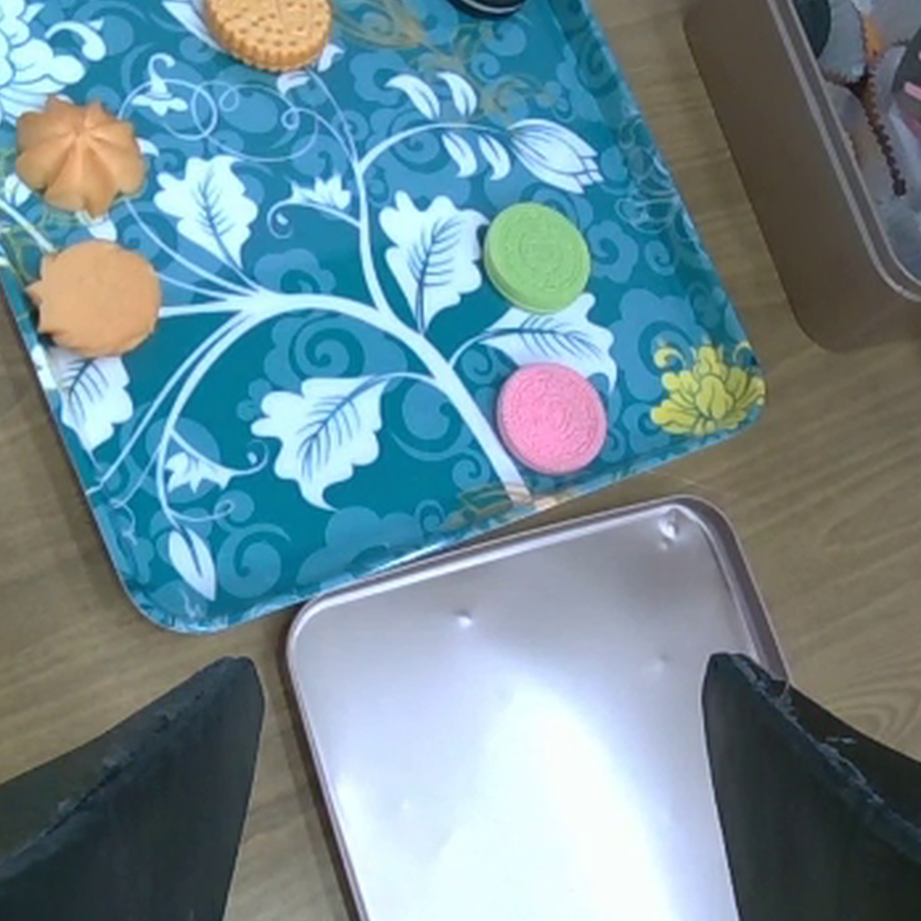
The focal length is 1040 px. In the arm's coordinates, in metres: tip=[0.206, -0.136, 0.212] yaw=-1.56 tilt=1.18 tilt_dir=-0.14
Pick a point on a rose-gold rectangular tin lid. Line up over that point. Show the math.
Rose-gold rectangular tin lid: pixel (496, 694)
Spot straight below the gripper: (271, 773)
Gap right in the picture ~ 0.078 m
Gap up in the picture ~ 0.029 m
Picture right, in the arm's axes = (cos(yaw), sin(yaw)) = (cos(-1.56), sin(-1.56)) = (0.011, -1.000)
Picture up, in the arm's axes = (-sin(yaw), cos(yaw)) = (1.000, 0.011)
Move = gap right * picture right + gap up * picture up = 0.078 * (0.011, -1.000) + 0.029 * (1.000, 0.011) = (0.030, -0.078) m
Target = tip + move = (0.206, -0.136) + (0.030, -0.078) = (0.236, -0.214) m
Distance to move = sqrt(0.030**2 + (-0.078)**2) = 0.084 m
Lined up before moving (within 0.02 m)? 0.084 >= 0.02, so no
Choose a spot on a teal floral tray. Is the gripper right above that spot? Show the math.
Teal floral tray: pixel (297, 438)
Spot straight below the gripper: (271, 773)
Gap right in the picture ~ 0.002 m
Gap up in the picture ~ 0.115 m
Picture right, in the arm's axes = (cos(yaw), sin(yaw)) = (cos(-1.56), sin(-1.56)) = (0.011, -1.000)
Picture up, in the arm's axes = (-sin(yaw), cos(yaw)) = (1.000, 0.011)
Move = gap right * picture right + gap up * picture up = 0.002 * (0.011, -1.000) + 0.115 * (1.000, 0.011) = (0.115, -0.001) m
Target = tip + move = (0.206, -0.136) + (0.115, -0.001) = (0.321, -0.137) m
Distance to move = sqrt(0.115**2 + (-0.001)**2) = 0.115 m
Lined up (within 0.02 m)? 0.115 >= 0.02, so no
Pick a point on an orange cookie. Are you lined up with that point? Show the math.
Orange cookie: pixel (265, 6)
Spot straight below the gripper: (271, 773)
Gap right in the picture ~ -0.021 m
Gap up in the picture ~ 0.281 m
Picture right, in the arm's axes = (cos(yaw), sin(yaw)) = (cos(-1.56), sin(-1.56)) = (0.011, -1.000)
Picture up, in the arm's axes = (-sin(yaw), cos(yaw)) = (1.000, 0.011)
Move = gap right * picture right + gap up * picture up = -0.021 * (0.011, -1.000) + 0.281 * (1.000, 0.011) = (0.281, 0.024) m
Target = tip + move = (0.206, -0.136) + (0.281, 0.024) = (0.487, -0.112) m
Distance to move = sqrt(0.281**2 + 0.024**2) = 0.282 m
Lined up (within 0.02 m)? 0.282 >= 0.02, so no
